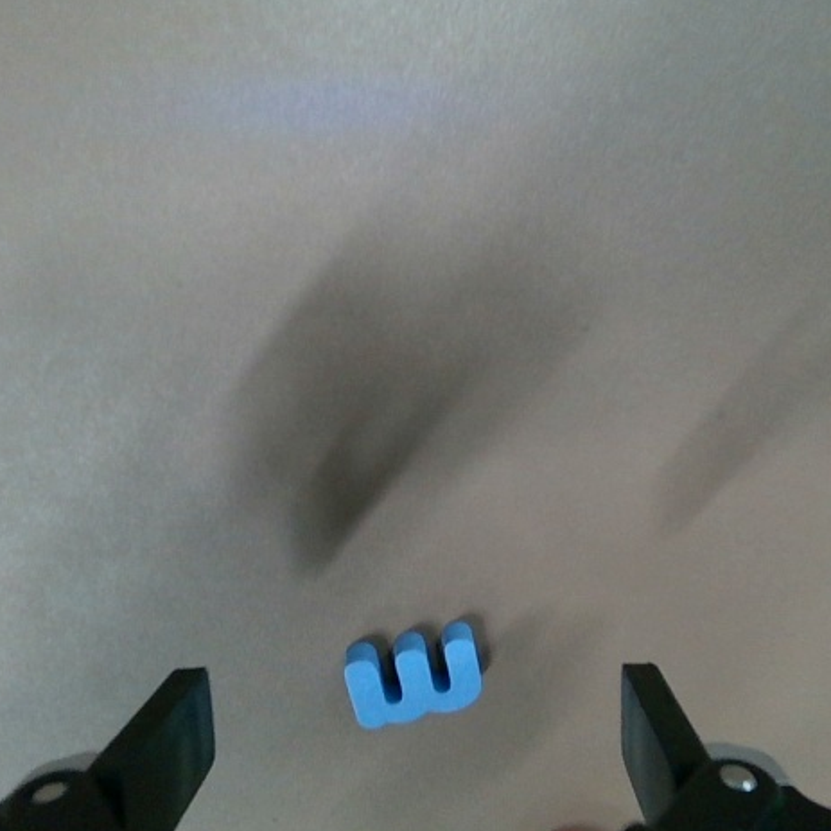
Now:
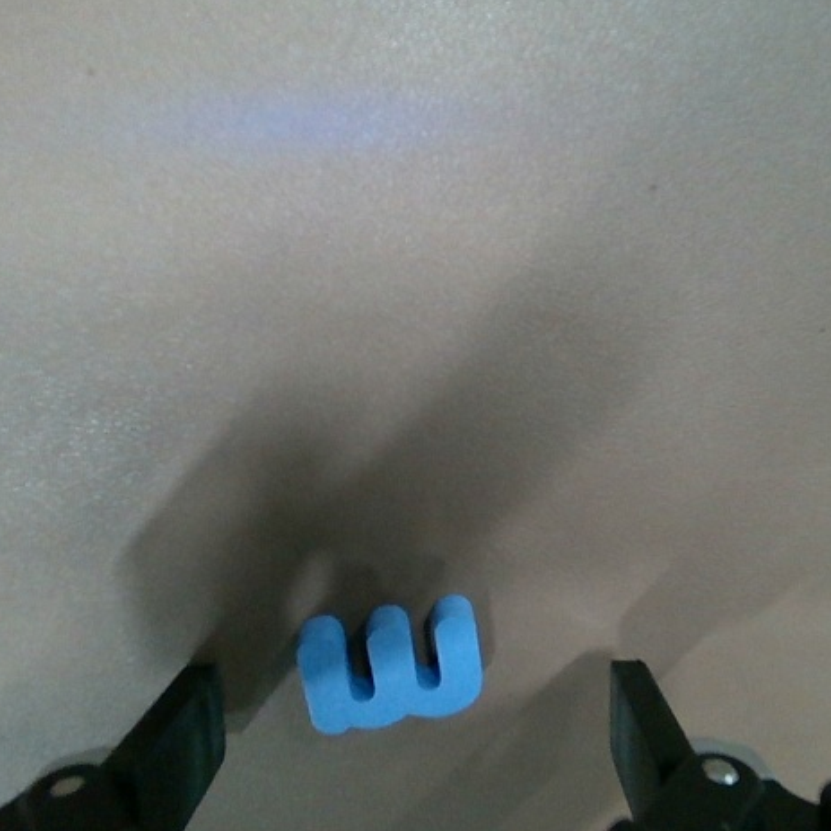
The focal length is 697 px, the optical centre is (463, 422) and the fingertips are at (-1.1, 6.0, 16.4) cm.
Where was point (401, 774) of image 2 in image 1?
[425, 754]
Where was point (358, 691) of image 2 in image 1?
[390, 697]
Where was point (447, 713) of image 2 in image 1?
[457, 708]
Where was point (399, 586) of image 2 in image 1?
[416, 617]
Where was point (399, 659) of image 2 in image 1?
[419, 671]
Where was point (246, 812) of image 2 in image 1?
[310, 788]
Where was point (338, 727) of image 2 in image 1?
[376, 724]
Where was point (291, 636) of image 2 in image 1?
[337, 658]
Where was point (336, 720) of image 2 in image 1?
[375, 718]
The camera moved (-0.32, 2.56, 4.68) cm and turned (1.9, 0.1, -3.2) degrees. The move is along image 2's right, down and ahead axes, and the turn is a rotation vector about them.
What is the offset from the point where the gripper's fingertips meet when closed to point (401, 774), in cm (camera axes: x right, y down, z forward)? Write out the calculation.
In image 1: (425, 754)
Lens distortion: small
With the camera's turn undone = (425, 754) rotated by (-1.9, -0.1, 3.2) degrees = (404, 780)
Shift in y = 780 − 774 = 6 px, too small to triangulate
Depth ≈ 15.9 cm
Right of the camera = (x − centre x) × depth / focal length = (401 − 463) × 15.9 / 697 = -1.4 cm
Down from the camera = (y − centre y) × depth / focal length = (774 − 422) × 15.9 / 697 = 8.0 cm
From the fingertips = (right, down, depth) − fingertips = (-1.4, 8.0, 15.9) − (-1.1, 6.0, 16.4) = (-0.3, 2.0, -0.5) cm
Between the fingers? no
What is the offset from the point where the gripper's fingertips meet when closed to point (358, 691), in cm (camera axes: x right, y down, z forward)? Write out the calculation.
In image 1: (390, 697)
Lens distortion: small
With the camera's turn undone = (390, 697) rotated by (-1.9, -0.1, 3.2) degrees = (372, 719)
Shift in y = 719 − 691 = 28 px
Pixels from centre = 719 − 422 = 297 px
Depth = (focal length × move down − pixels from centre × move ahead) / shift = (697 × 2.56 − 297 × 4.68) / 28 = (1784.32 − 1389.96) / 28 = 394.36 / 28 = 14.1 cm
Right of the camera = (x − centre x) × depth / focal length = (358 − 463) × 14.1 / 697 = -2.1 cm
Down from the camera = (y − centre y) × depth / focal length = (691 − 422) × 14.1 / 697 = 5.4 cm
From the fingertips = (right, down, depth) − fingertips = (-2.1, 5.4, 14.1) − (-1.1, 6.0, 16.4) = (-1.0, -0.6, -2.3) cm
Between the fingers? yes
